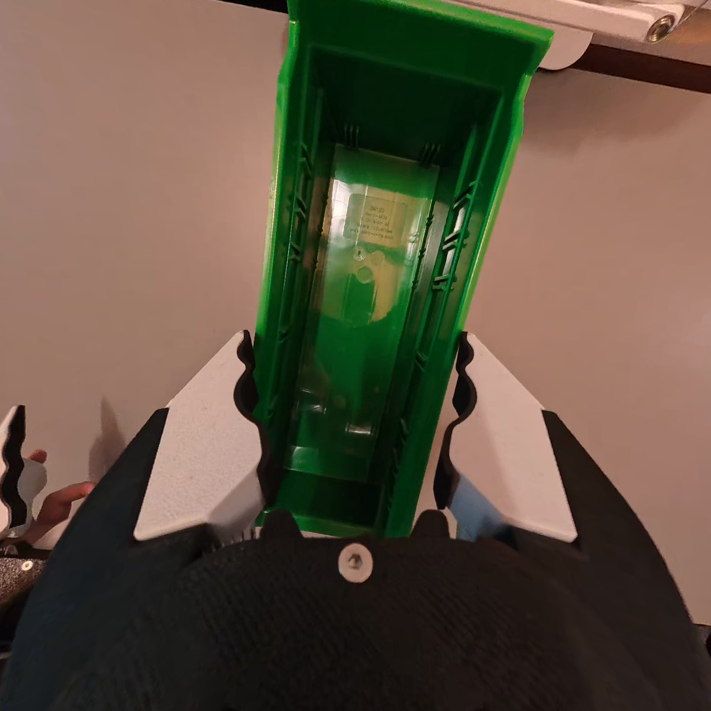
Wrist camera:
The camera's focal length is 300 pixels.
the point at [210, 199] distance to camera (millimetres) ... 294
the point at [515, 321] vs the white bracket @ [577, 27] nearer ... white bracket @ [577, 27]
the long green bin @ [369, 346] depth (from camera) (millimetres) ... 225
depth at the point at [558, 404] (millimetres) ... 336
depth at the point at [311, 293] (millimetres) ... 218
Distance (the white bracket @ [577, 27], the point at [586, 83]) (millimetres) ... 129
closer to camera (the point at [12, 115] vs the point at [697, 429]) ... point at [12, 115]
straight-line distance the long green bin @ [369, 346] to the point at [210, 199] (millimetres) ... 224
